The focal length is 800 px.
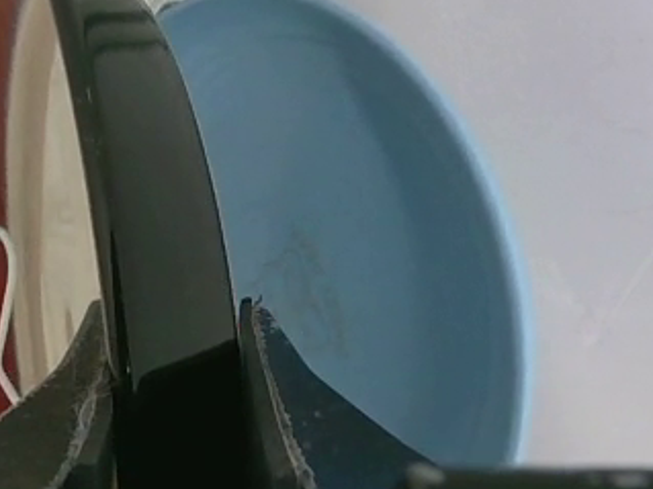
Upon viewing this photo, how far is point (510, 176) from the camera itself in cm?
36.7

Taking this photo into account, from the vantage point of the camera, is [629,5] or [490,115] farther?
[490,115]

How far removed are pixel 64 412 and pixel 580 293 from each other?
30.5cm

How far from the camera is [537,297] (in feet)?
1.241

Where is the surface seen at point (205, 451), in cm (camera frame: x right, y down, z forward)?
(-1.7, 2.8, 10.9)

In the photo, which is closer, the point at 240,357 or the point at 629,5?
the point at 240,357

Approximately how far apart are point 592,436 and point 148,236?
0.322 metres

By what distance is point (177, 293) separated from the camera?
10.8 cm

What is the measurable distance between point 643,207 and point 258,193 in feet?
0.587

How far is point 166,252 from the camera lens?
108mm

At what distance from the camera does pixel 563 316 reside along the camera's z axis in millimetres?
372

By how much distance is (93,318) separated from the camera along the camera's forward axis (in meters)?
0.123

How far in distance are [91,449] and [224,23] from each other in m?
0.156

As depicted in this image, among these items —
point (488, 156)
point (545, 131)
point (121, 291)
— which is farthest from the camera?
point (488, 156)

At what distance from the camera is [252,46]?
21.2cm

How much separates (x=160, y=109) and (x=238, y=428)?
0.047 metres

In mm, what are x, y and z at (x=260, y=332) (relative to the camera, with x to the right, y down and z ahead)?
(-10, 14, 125)

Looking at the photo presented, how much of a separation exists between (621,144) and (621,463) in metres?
0.143

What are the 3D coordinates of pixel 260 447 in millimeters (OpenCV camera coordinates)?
(-7, 22, 88)

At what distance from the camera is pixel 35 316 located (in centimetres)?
21.8

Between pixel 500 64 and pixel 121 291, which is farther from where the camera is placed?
pixel 500 64

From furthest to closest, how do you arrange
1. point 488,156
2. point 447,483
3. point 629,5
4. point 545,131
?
point 488,156 > point 545,131 > point 629,5 > point 447,483

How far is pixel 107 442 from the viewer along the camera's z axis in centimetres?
8.5
